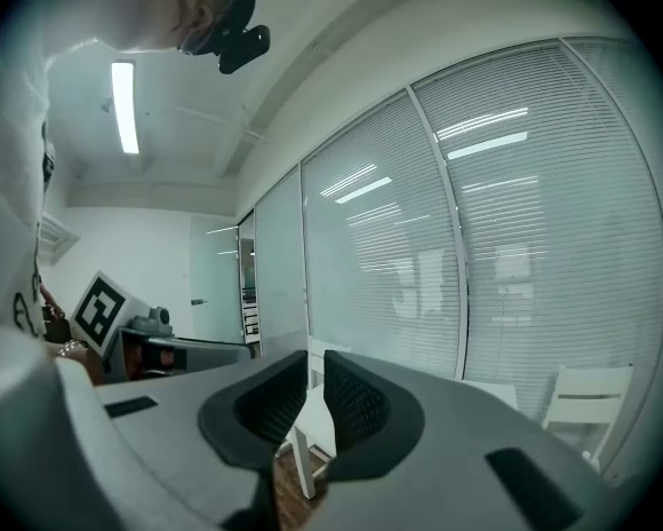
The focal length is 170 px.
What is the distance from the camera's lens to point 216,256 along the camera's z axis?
104.80 inches

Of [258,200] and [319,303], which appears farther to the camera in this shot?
[258,200]

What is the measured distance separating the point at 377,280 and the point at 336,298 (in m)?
0.345

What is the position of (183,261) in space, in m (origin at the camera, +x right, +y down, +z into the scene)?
(-2.365, -0.079, 2.232)

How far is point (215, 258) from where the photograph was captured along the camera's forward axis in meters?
2.644

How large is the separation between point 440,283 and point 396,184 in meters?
0.561

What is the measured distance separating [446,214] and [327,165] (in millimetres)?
946

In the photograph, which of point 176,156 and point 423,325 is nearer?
point 423,325

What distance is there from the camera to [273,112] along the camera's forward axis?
1904 millimetres

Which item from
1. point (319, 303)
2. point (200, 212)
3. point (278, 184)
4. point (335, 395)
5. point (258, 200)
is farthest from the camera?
point (200, 212)

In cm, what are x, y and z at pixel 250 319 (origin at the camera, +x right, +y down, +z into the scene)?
(-153.0, 103.5, 299.9)

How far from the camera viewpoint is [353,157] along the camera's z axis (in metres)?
1.070

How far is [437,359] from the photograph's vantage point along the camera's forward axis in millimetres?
716

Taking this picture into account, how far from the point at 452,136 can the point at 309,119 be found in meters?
1.366

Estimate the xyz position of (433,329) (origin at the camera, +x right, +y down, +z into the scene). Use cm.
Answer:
(49.8, 30.3, 74.4)

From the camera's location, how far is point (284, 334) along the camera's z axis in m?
1.698

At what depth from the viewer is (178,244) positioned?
2199 mm

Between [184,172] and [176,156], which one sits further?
[184,172]

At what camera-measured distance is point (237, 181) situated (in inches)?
121.29

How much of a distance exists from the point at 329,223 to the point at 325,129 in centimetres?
83.7

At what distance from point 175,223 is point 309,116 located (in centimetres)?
257.7

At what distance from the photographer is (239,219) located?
2841mm

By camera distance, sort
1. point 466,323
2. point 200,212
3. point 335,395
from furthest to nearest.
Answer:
point 200,212, point 466,323, point 335,395
